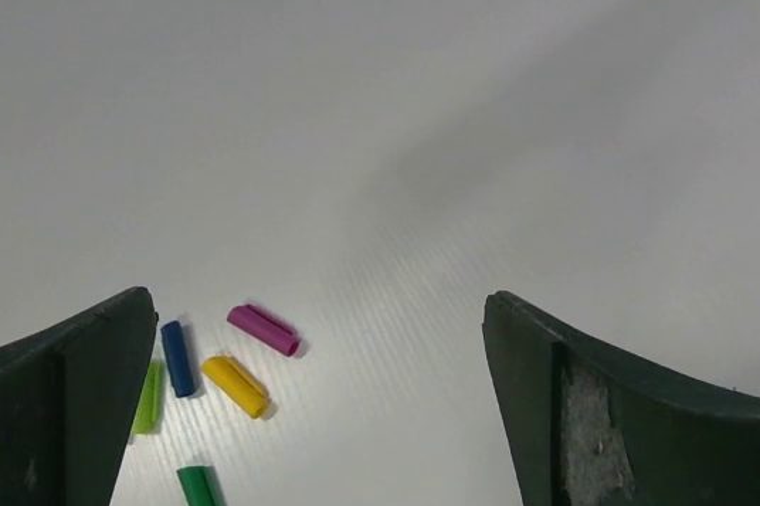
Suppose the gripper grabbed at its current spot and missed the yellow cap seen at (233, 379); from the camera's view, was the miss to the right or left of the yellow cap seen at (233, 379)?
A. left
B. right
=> B. right
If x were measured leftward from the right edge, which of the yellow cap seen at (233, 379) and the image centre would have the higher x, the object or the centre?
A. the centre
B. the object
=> B. the object
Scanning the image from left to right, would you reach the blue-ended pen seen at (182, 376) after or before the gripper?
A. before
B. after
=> A. before
